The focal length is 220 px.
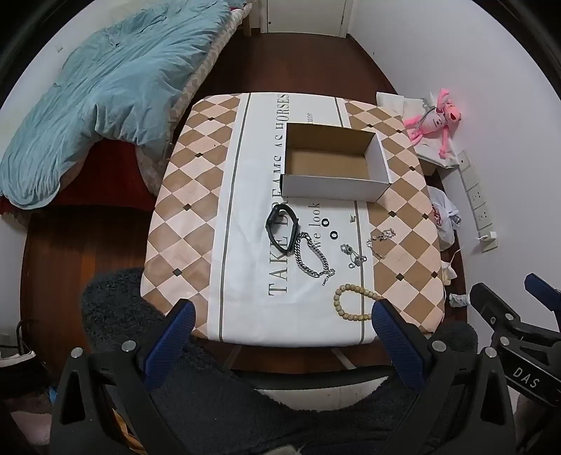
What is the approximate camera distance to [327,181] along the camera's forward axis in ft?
1.05

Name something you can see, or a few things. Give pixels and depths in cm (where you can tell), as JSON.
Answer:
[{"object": "pink plush toy", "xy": [435, 121], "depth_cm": 68.2}, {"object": "thin silver bracelet", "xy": [380, 240]}, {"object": "wooden bead bracelet", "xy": [352, 301]}, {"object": "tiny stud", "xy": [352, 219], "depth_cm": 36.9}, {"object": "cloth-covered table", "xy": [196, 196], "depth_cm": 37.6}, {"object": "heavy silver chain", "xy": [312, 257]}]

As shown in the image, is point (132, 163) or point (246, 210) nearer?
point (246, 210)

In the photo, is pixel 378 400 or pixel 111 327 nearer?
pixel 111 327

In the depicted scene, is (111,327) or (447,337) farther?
(447,337)

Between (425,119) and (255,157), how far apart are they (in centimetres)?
86.9

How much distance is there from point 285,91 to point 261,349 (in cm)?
138.4

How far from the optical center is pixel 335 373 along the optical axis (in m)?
0.33

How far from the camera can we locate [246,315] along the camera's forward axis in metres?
0.32

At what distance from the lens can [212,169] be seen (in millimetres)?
395

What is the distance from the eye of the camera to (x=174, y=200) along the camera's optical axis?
1.225 ft

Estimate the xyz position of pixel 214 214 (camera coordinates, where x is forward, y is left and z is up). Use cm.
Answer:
(36.6, 11.9, 4.2)

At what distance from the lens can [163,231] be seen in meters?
0.35

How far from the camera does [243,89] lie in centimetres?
112.6

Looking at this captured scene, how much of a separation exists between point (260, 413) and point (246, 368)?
19.22 inches

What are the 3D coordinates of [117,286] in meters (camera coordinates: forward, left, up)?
(0.271, 0.270, -0.079)

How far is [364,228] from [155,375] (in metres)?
0.37

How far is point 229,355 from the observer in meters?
0.66
